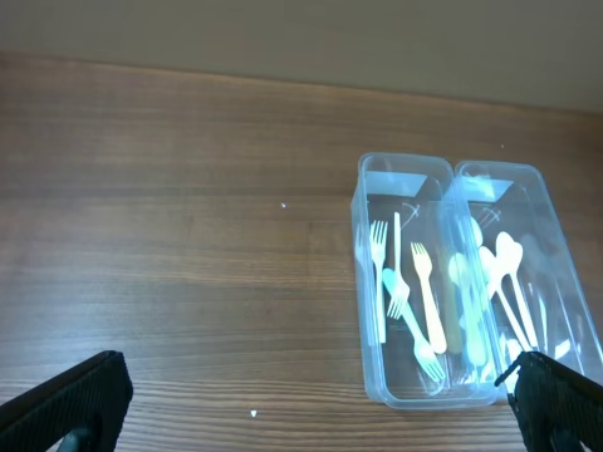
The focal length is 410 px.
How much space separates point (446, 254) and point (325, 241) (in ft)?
0.591

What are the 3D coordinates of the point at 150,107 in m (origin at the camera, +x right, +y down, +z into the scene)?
(-0.240, -0.189, 0.661)

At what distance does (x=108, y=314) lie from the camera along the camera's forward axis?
507mm

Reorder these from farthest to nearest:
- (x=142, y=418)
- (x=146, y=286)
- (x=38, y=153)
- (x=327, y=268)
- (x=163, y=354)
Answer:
1. (x=38, y=153)
2. (x=327, y=268)
3. (x=146, y=286)
4. (x=163, y=354)
5. (x=142, y=418)

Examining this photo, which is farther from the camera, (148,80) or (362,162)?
(148,80)

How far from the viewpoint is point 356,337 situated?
523 millimetres

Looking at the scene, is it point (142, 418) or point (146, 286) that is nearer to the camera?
point (142, 418)

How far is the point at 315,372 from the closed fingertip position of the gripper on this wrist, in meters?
0.429

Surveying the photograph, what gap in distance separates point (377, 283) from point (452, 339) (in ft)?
0.407

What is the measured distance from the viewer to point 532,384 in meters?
0.085

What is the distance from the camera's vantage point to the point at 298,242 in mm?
578

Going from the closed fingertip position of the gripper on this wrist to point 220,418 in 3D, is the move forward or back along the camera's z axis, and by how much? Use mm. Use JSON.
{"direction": "forward", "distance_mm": 370}

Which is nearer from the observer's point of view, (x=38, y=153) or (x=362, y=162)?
(x=362, y=162)

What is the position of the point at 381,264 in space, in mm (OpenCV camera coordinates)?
(112, 54, 568)

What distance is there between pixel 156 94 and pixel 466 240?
531 millimetres

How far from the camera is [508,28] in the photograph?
0.614 meters

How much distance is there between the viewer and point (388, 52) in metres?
0.662

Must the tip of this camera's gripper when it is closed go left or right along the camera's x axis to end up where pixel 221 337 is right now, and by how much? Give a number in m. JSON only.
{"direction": "left", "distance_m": 0.102}

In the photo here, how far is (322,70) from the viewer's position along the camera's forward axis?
70.0 cm

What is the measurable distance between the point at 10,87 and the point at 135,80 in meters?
0.180

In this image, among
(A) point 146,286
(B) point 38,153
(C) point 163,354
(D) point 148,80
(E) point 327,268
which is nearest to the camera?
(C) point 163,354

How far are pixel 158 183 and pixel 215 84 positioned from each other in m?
0.214

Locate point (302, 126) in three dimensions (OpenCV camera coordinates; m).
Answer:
(0.002, -0.165, 0.677)

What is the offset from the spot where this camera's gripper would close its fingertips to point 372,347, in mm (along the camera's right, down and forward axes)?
(82, 113, 396)

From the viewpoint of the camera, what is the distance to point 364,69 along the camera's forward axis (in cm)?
69.6

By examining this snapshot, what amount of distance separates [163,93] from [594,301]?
0.748m

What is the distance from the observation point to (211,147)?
25.10 inches
